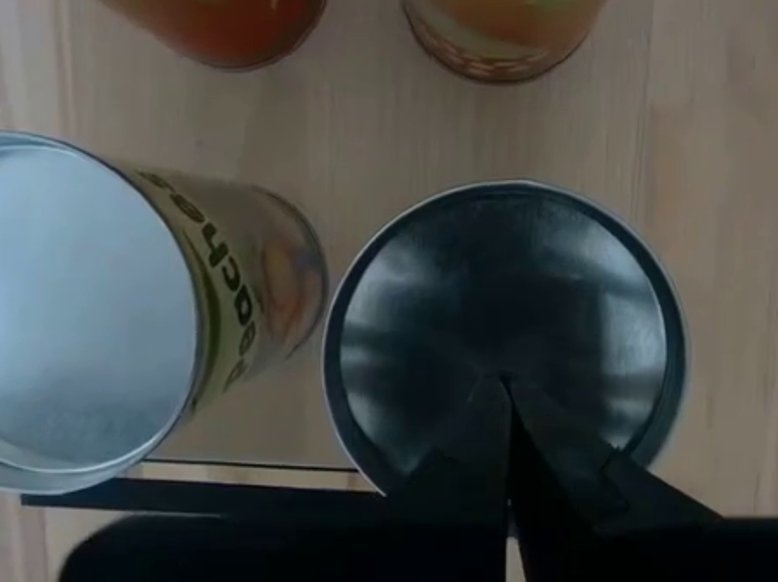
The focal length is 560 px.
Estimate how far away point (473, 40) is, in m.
0.147
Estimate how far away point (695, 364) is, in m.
0.353
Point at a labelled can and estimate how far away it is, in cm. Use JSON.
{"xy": [118, 279], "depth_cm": 11.1}
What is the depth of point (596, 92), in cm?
19.0
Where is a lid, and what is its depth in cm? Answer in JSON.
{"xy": [506, 288], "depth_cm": 12.1}
